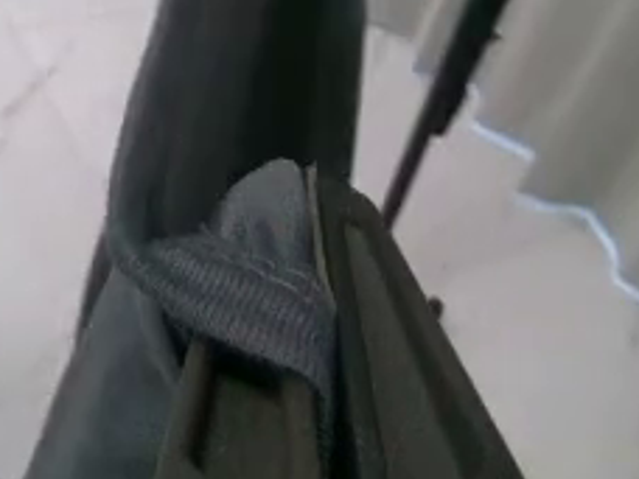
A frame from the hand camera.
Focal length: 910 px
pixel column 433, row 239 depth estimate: 1.60 metres
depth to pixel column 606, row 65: 1.54 metres
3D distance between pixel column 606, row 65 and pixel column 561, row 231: 0.31 metres
